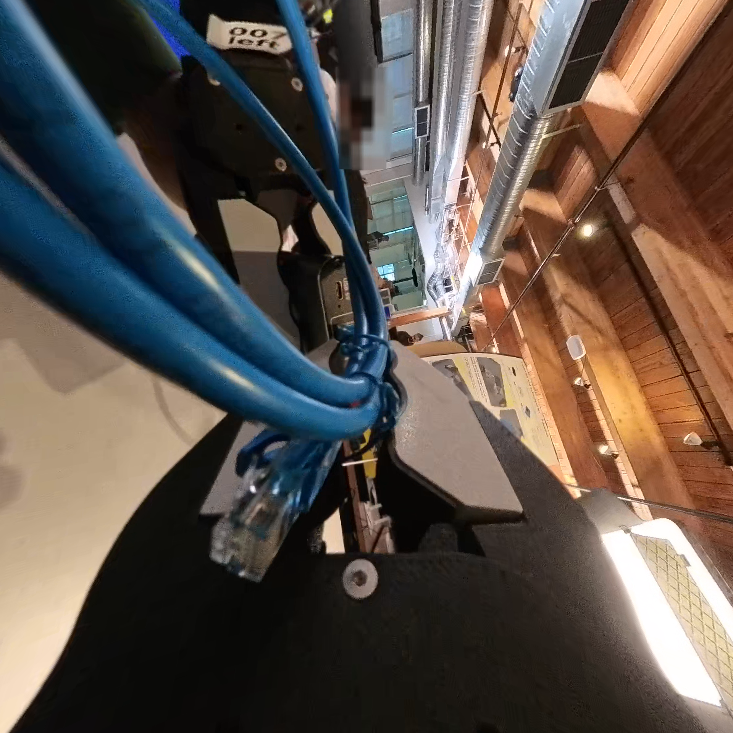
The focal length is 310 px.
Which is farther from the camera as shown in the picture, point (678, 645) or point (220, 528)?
point (678, 645)

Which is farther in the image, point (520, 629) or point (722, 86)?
point (722, 86)

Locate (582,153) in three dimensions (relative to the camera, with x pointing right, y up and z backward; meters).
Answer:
(2.259, 2.231, -3.224)

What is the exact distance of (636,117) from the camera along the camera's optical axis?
249.7 cm

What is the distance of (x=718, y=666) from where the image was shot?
350 mm

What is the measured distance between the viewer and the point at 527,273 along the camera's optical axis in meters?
4.89

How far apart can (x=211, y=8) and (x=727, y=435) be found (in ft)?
12.07

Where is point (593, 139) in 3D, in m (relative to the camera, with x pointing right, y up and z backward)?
(1.884, 1.887, -2.556)

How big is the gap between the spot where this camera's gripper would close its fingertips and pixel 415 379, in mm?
46

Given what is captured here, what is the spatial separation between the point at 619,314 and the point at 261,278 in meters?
4.09

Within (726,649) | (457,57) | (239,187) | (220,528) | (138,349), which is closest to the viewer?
(138,349)

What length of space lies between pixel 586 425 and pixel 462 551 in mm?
5140

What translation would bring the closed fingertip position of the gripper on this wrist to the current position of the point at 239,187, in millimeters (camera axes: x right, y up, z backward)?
(-65, 85, -16)

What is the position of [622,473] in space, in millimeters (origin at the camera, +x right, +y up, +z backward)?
(2953, -1238, -3542)

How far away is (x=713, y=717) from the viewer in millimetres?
394

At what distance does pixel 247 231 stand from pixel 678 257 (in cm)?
311.0

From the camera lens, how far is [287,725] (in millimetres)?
37

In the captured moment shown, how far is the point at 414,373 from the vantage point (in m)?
0.11

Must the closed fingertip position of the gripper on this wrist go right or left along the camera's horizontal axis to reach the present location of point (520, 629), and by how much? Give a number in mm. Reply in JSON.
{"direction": "right", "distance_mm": 23}

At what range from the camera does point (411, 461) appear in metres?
0.07

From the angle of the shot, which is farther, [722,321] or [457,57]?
[457,57]

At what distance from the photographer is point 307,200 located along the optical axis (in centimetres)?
18.3

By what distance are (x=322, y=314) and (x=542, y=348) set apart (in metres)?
5.13

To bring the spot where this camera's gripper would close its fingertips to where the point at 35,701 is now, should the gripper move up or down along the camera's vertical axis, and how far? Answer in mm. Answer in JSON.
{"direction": "down", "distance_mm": 54}

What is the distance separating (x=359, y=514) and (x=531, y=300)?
4484mm

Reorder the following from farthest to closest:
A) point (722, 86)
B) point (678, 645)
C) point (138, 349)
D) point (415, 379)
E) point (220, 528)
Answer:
1. point (722, 86)
2. point (678, 645)
3. point (415, 379)
4. point (220, 528)
5. point (138, 349)

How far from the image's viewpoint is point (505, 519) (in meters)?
0.06
